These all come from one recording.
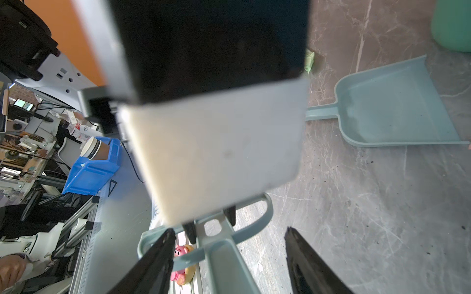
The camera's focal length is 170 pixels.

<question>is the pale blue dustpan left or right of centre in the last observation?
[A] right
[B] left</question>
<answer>A</answer>
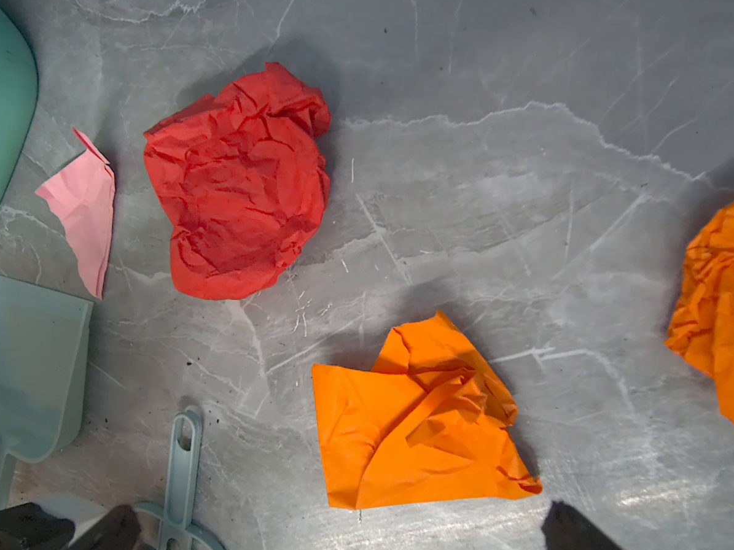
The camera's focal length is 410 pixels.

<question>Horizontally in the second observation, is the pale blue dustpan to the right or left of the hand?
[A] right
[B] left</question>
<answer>B</answer>
